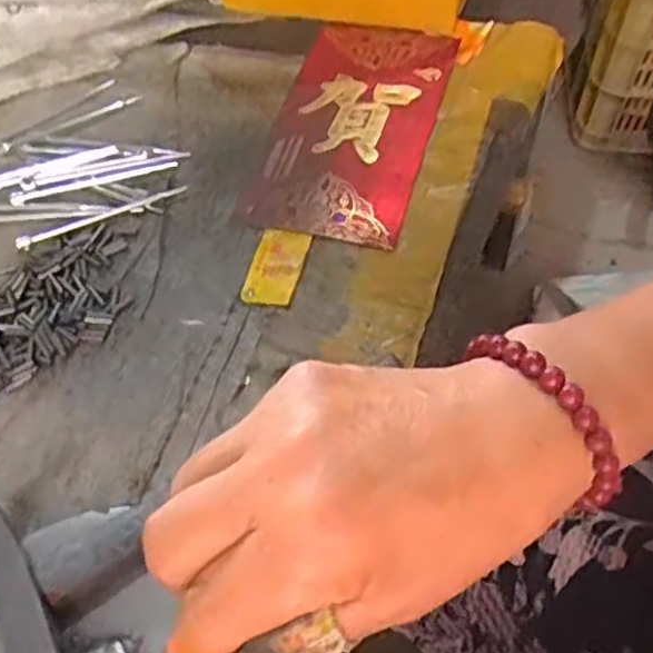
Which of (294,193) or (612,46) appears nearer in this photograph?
(294,193)

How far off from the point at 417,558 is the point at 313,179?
23.6 cm

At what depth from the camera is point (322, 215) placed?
0.381m

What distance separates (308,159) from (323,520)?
25.2 cm

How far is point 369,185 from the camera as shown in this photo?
1.276 feet

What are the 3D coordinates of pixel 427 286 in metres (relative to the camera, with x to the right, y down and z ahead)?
(0.047, -0.019, 0.350)

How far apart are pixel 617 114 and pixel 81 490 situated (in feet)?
3.620

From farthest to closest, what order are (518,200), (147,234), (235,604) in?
1. (518,200)
2. (147,234)
3. (235,604)

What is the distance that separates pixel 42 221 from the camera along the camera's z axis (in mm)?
397

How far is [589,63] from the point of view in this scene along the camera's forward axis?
1.148 meters

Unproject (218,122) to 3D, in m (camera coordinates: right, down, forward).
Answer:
(-0.061, -0.116, 0.429)

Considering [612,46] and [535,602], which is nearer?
[535,602]

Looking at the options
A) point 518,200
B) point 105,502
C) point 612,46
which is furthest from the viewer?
point 612,46

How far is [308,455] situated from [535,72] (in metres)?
0.320

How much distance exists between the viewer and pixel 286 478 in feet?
0.672

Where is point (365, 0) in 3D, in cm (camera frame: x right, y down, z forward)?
(2.4, -20.0, 46.5)

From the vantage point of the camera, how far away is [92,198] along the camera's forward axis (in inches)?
15.91

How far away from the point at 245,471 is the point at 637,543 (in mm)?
286

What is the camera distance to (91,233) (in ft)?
1.271

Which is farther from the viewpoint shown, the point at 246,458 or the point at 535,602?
the point at 535,602

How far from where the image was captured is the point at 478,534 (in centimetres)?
21.8

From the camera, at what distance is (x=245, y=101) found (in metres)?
0.442

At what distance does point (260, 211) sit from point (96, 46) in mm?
182
